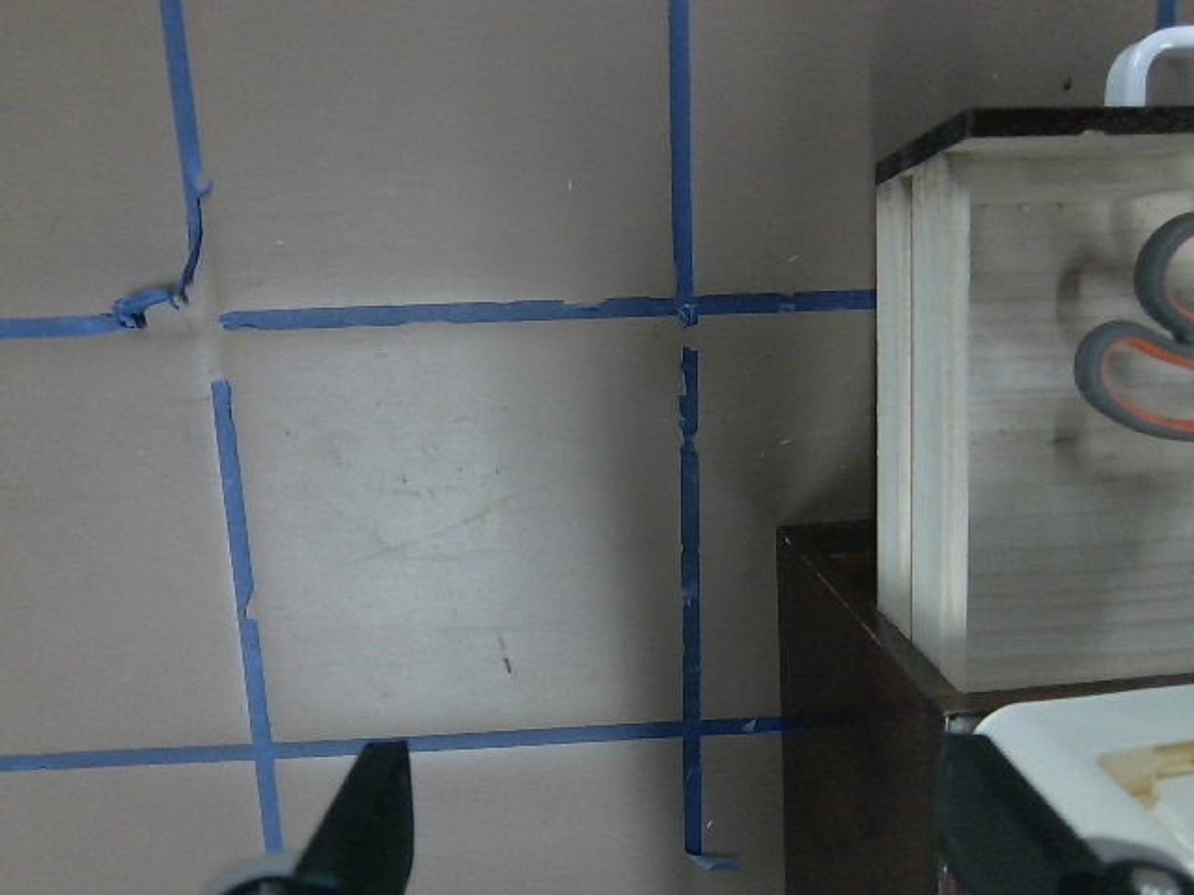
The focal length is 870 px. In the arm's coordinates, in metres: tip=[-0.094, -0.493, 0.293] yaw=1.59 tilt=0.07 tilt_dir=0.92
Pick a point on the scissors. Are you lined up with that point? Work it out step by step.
Scissors: at (1112, 336)
Going straight down, the gripper lands at: (597, 469)
Gap right in the image ≈ 0.200 m
Gap up in the image ≈ 0.069 m
Image right, in the arm's axes = (cos(yaw), sin(yaw)) = (cos(1.59), sin(1.59)) = (-0.019, 1.000)
Image up, in the arm's axes = (-sin(yaw), cos(yaw)) = (-1.000, -0.019)
Move = gap right × image right + gap up × image up = 0.200 × (-0.019, 1.000) + 0.069 × (-1.000, -0.019) = (-0.073, 0.199) m
New position = tip + move = (-0.094, -0.493) + (-0.073, 0.199) = (-0.167, -0.294) m
Distance to move = √((-0.073)² + 0.199²) = 0.212 m
Lined up (within 0.02 m)? 0.212 ≥ 0.02, so no
